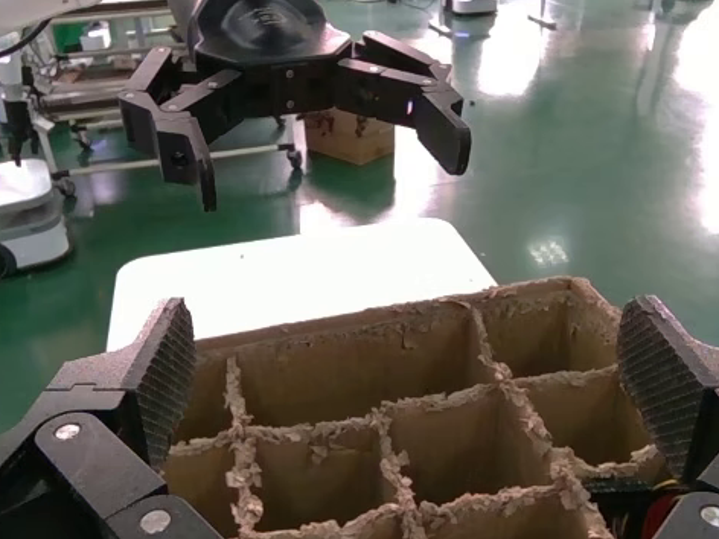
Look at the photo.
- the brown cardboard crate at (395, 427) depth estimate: 17.7 in
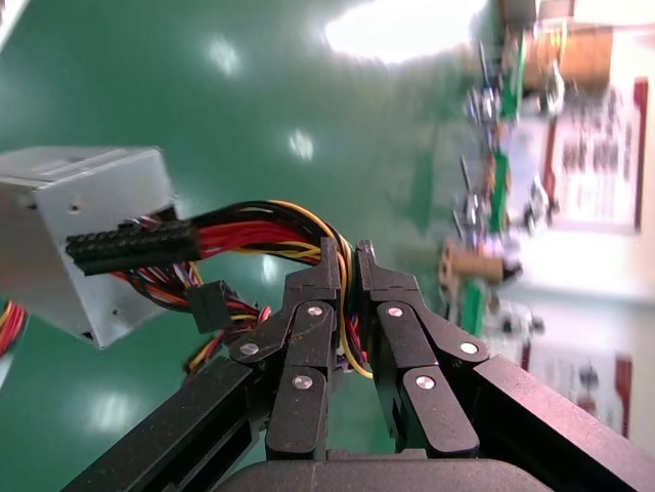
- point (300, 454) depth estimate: 2.9 in
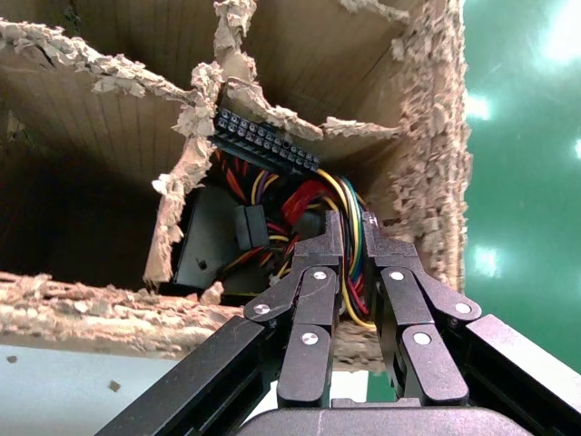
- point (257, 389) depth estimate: 3.7 in
